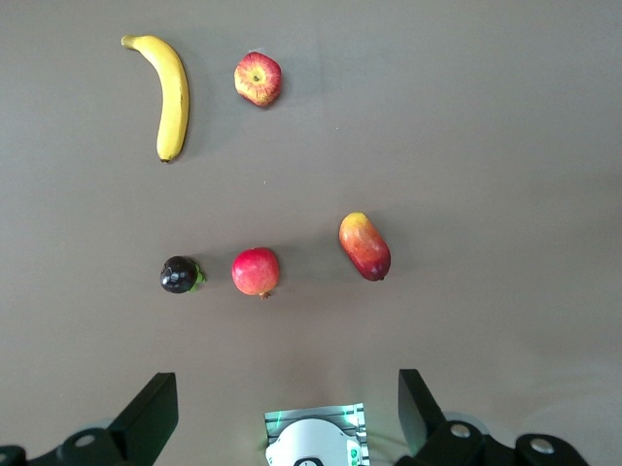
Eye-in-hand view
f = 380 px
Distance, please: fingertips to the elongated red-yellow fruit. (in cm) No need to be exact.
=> The fingertips are 45 cm from the elongated red-yellow fruit.
